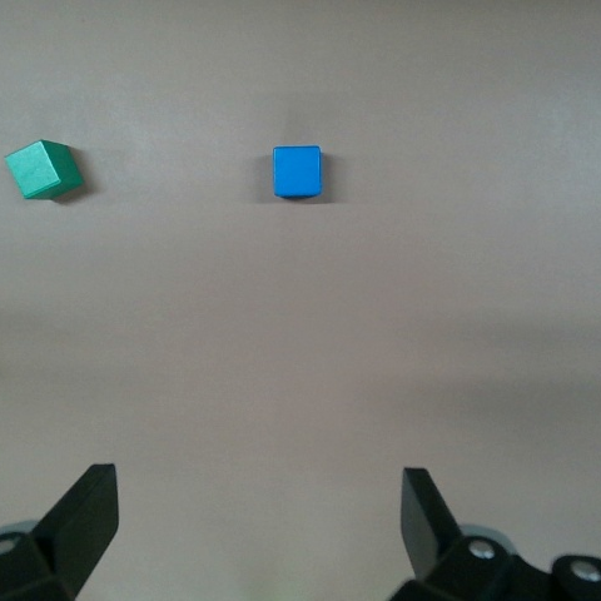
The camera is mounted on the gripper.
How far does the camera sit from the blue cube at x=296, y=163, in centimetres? 50 cm
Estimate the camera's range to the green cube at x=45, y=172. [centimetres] 52 cm
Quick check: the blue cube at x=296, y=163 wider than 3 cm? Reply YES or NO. YES
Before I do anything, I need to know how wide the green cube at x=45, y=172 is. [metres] 0.07 m
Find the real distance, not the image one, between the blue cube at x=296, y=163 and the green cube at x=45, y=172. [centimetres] 27 cm
